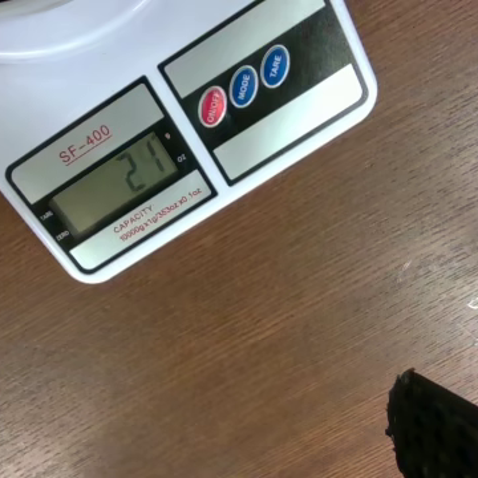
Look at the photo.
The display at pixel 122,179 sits 18 centimeters from the camera.
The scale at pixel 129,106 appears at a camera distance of 17 centimeters.
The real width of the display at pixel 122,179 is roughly 2 centimeters.
